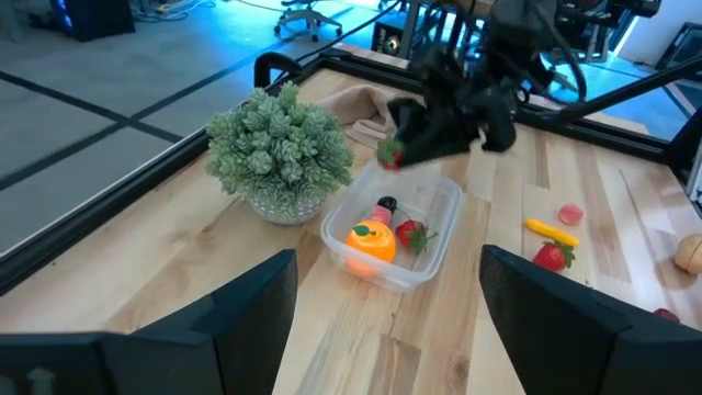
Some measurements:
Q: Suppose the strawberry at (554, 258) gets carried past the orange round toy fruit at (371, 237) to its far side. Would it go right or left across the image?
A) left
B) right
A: A) left
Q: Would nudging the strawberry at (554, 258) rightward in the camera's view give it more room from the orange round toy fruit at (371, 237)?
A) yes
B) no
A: A) yes
